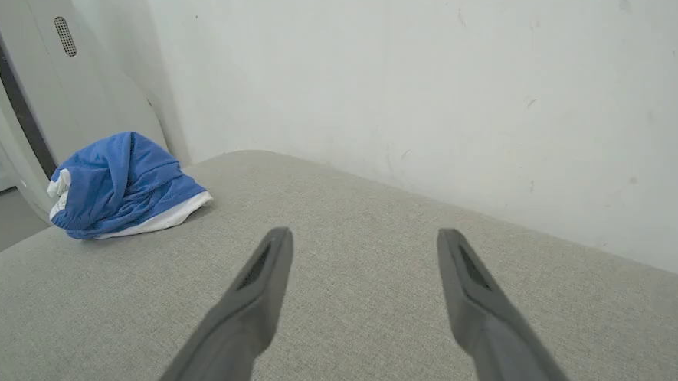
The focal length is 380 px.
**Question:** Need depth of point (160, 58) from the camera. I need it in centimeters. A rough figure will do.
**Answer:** 109cm.

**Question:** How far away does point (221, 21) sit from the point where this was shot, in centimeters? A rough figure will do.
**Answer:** Somewhere near 87cm.

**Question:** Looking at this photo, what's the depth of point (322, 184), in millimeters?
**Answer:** Its depth is about 565mm.

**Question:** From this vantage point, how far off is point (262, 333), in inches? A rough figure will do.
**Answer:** Around 3in.

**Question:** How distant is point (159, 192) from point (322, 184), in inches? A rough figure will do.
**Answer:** 8in

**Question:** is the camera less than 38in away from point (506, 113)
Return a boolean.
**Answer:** True

